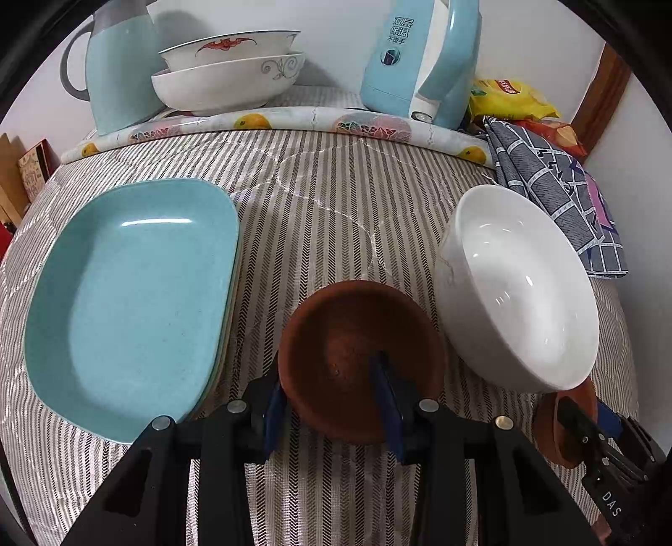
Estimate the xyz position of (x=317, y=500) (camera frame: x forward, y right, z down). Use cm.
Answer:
(9.4, -0.7, 10.0)

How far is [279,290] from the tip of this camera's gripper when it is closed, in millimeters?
49

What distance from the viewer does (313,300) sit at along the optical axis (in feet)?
0.360

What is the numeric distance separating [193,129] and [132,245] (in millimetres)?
167

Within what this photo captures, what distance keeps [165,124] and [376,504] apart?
0.378 m

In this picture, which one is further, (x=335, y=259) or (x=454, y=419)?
(x=335, y=259)

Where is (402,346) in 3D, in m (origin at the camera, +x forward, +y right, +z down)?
(0.116, 0.033, 0.025)

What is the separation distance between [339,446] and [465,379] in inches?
3.21

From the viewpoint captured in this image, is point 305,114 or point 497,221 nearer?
point 497,221

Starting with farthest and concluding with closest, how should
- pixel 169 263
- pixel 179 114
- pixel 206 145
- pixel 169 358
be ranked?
pixel 179 114 > pixel 206 145 > pixel 169 263 > pixel 169 358

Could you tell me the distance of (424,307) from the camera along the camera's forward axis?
0.152 metres

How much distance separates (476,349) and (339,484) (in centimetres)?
9.0

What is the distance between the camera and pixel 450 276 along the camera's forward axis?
0.103m

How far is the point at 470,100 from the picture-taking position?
25.2cm

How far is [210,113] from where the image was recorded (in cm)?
20.8

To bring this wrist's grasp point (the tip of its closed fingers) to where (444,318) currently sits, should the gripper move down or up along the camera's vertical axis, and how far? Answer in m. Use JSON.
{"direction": "up", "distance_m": 0.022}

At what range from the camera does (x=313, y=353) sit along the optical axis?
11.0cm

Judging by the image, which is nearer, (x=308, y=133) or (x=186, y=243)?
(x=186, y=243)

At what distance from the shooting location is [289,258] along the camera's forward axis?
156mm

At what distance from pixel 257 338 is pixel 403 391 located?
7.9 centimetres

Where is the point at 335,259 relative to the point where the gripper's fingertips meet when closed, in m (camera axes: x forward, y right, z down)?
(0.029, 0.003, -0.055)

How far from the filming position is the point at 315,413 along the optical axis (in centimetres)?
9.0

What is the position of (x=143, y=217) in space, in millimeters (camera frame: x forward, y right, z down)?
(133, -125, -50)

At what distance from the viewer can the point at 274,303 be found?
14.1 cm

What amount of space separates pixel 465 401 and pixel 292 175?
205 mm

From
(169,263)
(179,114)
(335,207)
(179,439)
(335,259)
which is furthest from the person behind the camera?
(179,114)

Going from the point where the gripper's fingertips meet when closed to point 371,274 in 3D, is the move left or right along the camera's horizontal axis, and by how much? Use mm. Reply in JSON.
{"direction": "right", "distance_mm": 24}
